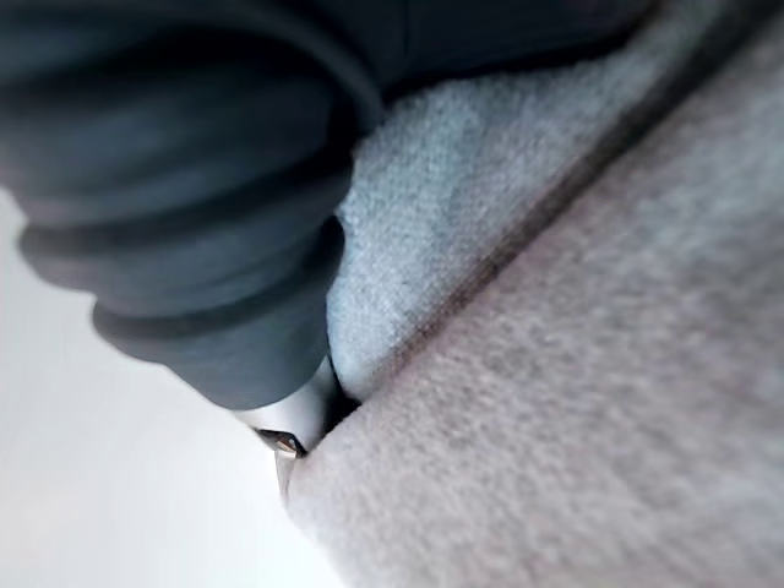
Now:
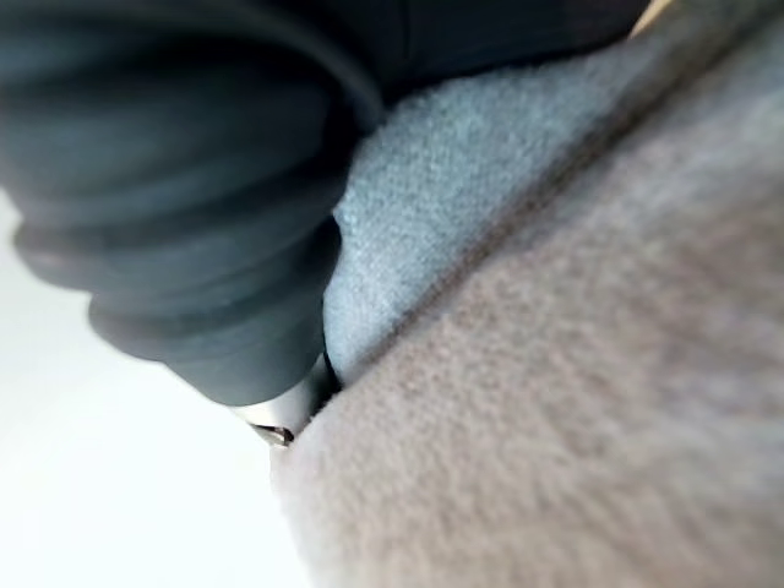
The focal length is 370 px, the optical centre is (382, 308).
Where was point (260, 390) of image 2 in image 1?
on the gripper
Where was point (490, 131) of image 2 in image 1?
moved
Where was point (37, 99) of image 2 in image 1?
on the gripper
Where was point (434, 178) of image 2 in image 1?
moved
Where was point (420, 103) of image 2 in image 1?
moved
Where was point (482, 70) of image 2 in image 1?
on the gripper
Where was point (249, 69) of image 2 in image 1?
on the gripper
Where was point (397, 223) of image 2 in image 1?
moved
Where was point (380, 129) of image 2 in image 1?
on the gripper
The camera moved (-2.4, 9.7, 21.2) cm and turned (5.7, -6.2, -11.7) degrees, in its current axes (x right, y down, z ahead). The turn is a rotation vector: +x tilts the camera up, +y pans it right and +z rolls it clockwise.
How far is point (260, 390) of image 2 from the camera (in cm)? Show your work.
In image 1: it moves with the camera, so can't triangulate
Depth by eye: about 8.6 cm
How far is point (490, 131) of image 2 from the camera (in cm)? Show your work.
In image 1: it moved, so can't triangulate
Depth by eye: about 6.1 cm
